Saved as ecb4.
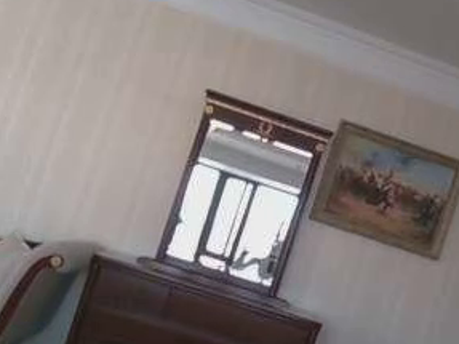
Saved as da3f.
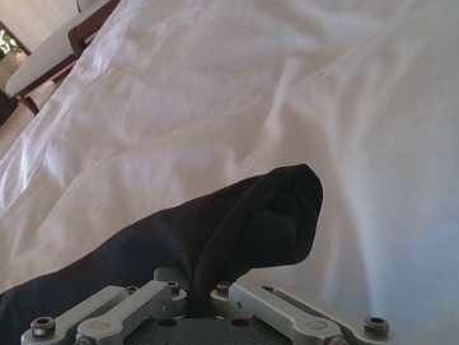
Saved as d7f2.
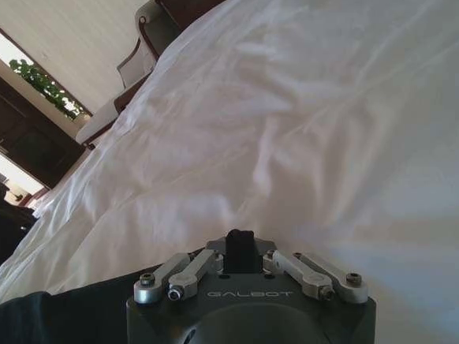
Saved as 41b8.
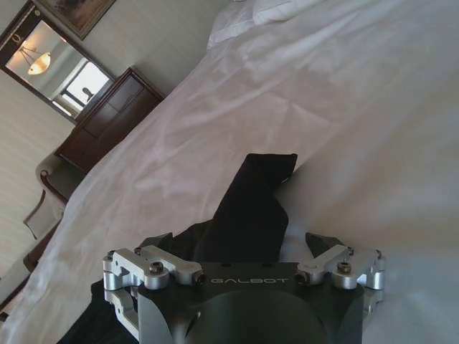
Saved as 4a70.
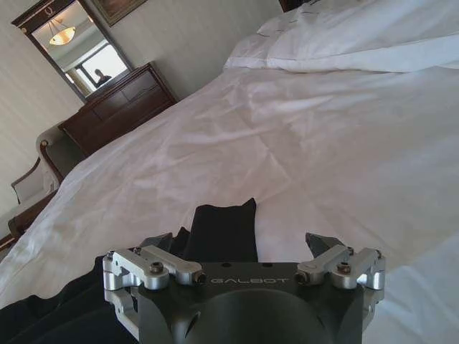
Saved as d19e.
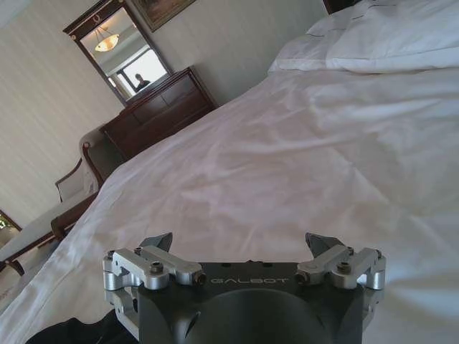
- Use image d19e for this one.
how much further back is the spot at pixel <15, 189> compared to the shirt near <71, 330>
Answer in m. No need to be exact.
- Around 3.3 m.
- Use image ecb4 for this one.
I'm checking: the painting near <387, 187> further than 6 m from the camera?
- No.
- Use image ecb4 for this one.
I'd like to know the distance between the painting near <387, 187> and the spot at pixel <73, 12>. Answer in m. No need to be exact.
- Around 2.0 m.
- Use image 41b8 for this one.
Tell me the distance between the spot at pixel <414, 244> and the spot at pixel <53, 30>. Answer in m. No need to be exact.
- Around 3.5 m.
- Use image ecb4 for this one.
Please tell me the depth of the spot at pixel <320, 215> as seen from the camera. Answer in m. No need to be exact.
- Around 3.6 m.
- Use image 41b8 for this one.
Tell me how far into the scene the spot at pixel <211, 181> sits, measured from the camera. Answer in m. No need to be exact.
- Around 0.4 m.
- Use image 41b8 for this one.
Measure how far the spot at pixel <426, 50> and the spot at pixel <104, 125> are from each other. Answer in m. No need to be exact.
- Around 3.0 m.
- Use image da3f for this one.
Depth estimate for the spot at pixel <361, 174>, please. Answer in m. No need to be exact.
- Around 0.3 m.
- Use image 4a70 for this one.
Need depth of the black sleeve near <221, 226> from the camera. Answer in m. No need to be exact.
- Around 0.4 m.
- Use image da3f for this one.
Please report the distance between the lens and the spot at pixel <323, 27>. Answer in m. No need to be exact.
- Around 0.5 m.
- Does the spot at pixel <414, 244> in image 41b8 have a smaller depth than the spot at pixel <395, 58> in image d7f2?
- Yes.
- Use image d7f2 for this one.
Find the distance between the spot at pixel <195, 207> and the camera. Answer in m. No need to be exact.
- Around 0.3 m.
